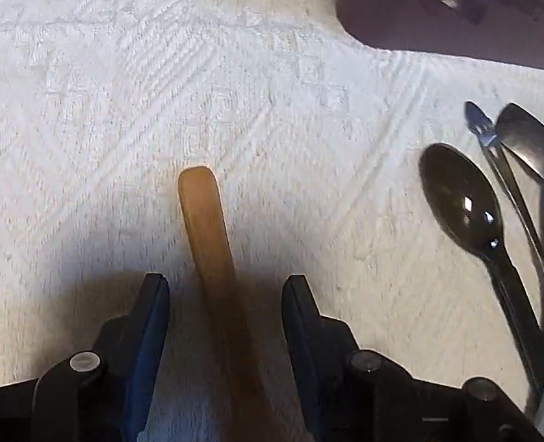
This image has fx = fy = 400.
From the lens, the spot at <325, 38> is about 162 millimetres away.
Between the spot at <199, 207> and the spot at <458, 30>, the more distant from the lens is the spot at <458, 30>.
Seen from the camera, the spot at <109, 78> lies at a depth of 139 millimetres.
As the crow flies, the spot at <181, 303> to the spot at <325, 38> is 124 millimetres.
Judging by eye, the spot at <388, 284> is 141 millimetres from the camera.
In this image, the depth of the spot at <275, 161> is roughly 144 millimetres.
The vector from the spot at <109, 78> to the spot at <388, 284> has a length of 131 millimetres.
The image puts the spot at <181, 303> at a depth of 126 millimetres.
